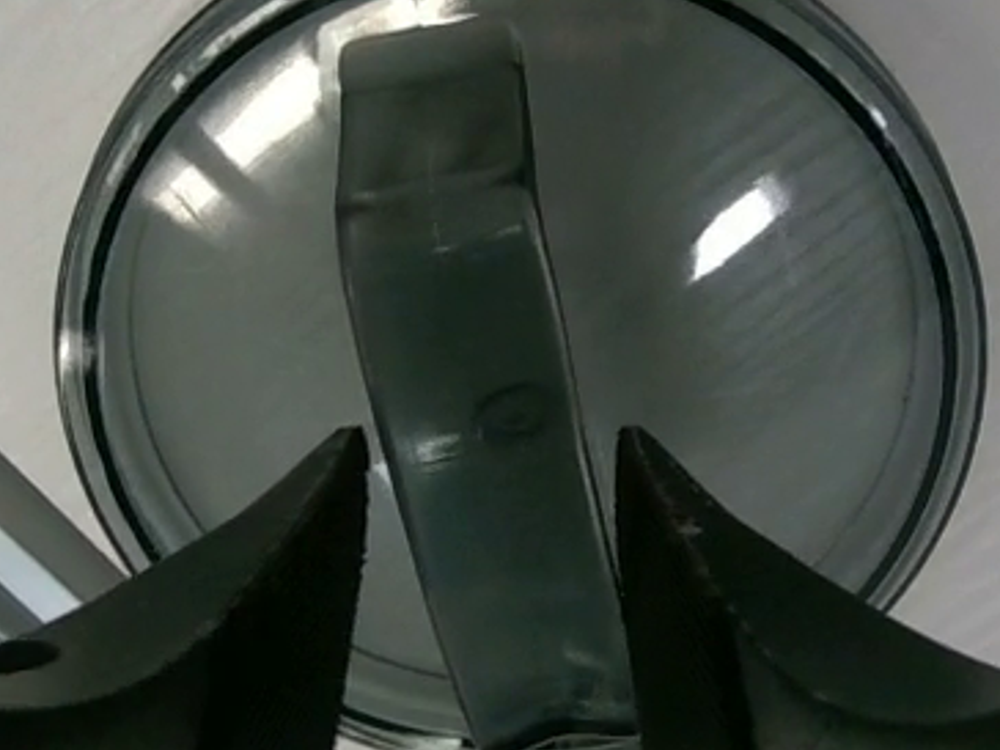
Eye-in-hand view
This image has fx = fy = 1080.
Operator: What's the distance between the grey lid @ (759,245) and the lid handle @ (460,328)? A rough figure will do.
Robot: Around 0.06 metres.
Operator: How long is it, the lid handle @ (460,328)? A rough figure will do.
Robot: Around 0.10 metres.
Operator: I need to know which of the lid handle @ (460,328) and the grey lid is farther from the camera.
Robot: The grey lid.
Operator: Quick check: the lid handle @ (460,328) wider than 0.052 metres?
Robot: Nope.
